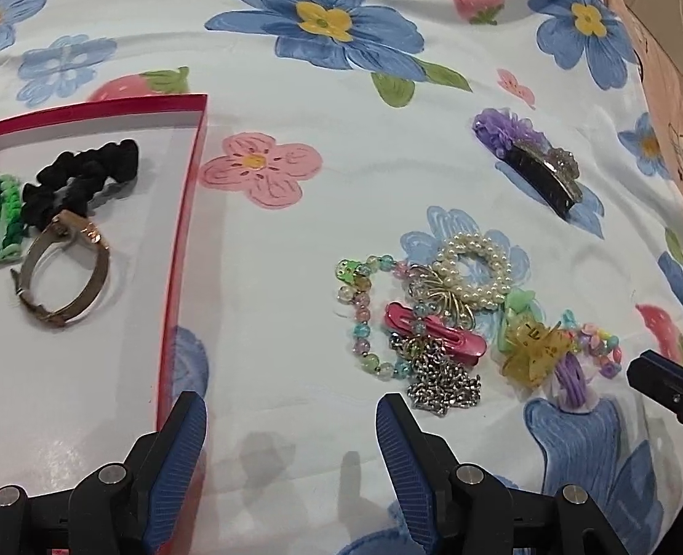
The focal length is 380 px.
Which is nearer to the camera, would you say: point x=175, y=170 or point x=487, y=397? Point x=487, y=397.
Give the depth of point x=573, y=94 relative to the camera. 0.522 m.
depth of point x=227, y=371 0.161 m.
the depth at point x=287, y=472? 0.141 m.
Tell me the distance between point x=570, y=438 and point x=573, y=94. 0.620 m.
Does point x=287, y=69 lie beyond 0.2 m of the camera? Yep.
